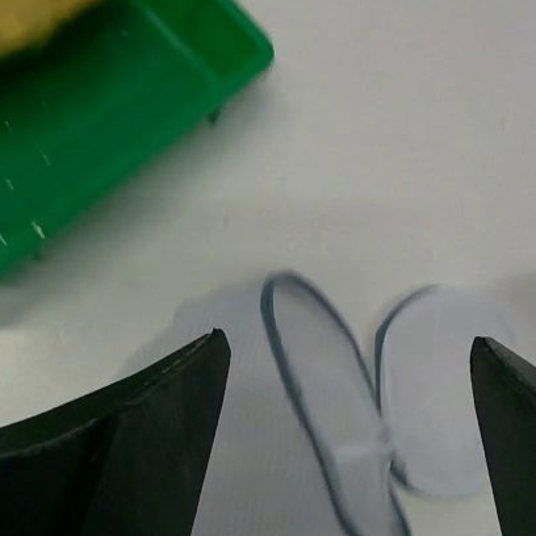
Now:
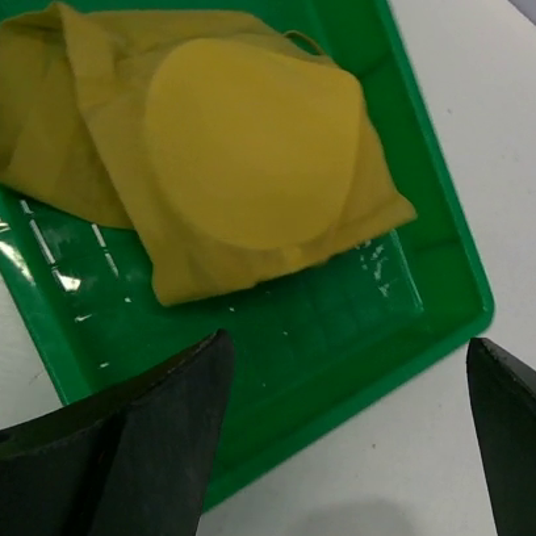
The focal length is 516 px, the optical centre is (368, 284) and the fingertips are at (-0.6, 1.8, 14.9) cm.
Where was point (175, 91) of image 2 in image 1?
out of view
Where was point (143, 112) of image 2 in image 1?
out of view
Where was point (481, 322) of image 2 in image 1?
[261, 58]
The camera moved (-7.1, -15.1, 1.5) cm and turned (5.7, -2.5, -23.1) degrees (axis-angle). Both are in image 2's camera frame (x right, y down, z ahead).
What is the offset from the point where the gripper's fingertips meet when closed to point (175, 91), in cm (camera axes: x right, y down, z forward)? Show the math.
In image 1: out of view, so can't triangulate
Estimated depth ≈ 26.8 cm
Right of the camera = (x - centre x) × depth / focal length = (175 - 368) × 26.8 / 516 = -10.0 cm
Down from the camera = (y - centre y) × depth / focal length = (91 - 284) × 26.8 / 516 = -10.0 cm
From the fingertips = (right, down, depth) - fingertips = (-10.0, -10.0, 26.8) - (-0.6, 1.8, 14.9) = (-9.4, -11.8, 11.9) cm
Between the fingers? no
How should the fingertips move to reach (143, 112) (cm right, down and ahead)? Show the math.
In image 1: out of view, so can't triangulate
Estimated depth ≈ 25.8 cm
Right of the camera ≈ -11.4 cm
Down from the camera ≈ -8.7 cm
From the fingertips = (right, down, depth) - fingertips = (-11.4, -8.7, 25.8) - (-0.6, 1.8, 14.9) = (-10.8, -10.5, 10.9) cm
Between the fingers? no
